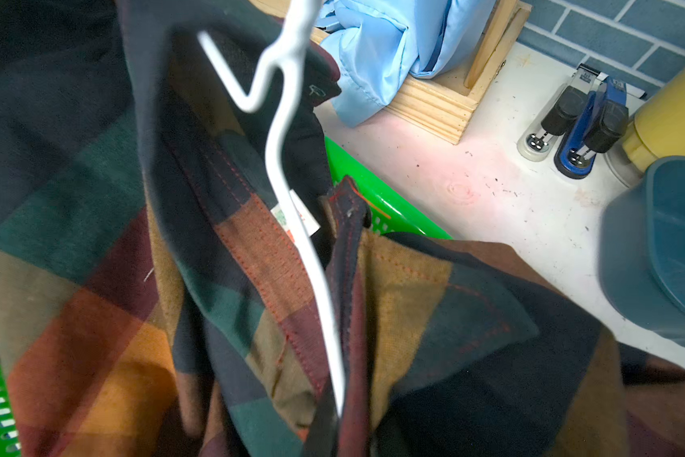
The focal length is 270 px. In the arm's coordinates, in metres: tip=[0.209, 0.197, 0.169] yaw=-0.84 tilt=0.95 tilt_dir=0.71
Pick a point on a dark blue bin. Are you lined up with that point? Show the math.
Dark blue bin: at (641, 246)
Going straight down, the gripper lands at: (343, 380)
Offset right in the image ~ 0.253 m
Offset up in the image ~ 0.096 m
Image right, in the arm's axes = (cos(yaw), sin(yaw)) = (cos(-0.84), sin(-0.84)) = (0.667, -0.745)
Image up, in the arm's axes = (-sin(yaw), cos(yaw)) = (0.745, 0.667)
Move = offset right * image right + offset up * image up = 0.253 * (0.667, -0.745) + 0.096 * (0.745, 0.667) = (0.240, -0.124) m
New position = tip + move = (0.209, 0.197) + (0.240, -0.124) = (0.449, 0.073) m
Distance to move = sqrt(0.240**2 + (-0.124)**2) = 0.270 m
Lined up (within 0.02 m)? 0.270 >= 0.02, so no
